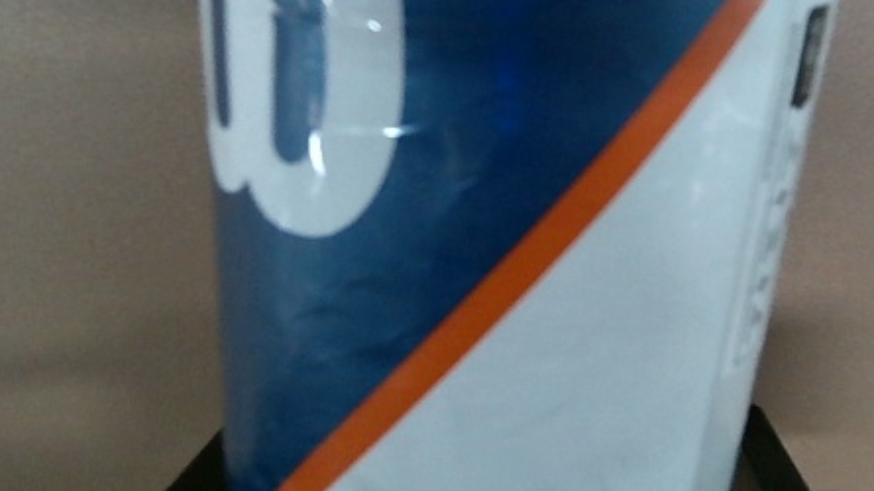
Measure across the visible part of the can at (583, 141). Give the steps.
Physical span ~ 7.5 cm
Endpoints: (209, 141), (806, 141)
Span in the image = 806 - 209 = 597 px
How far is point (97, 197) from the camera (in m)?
0.136
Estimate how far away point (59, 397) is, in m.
0.150
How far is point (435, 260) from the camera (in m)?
0.079
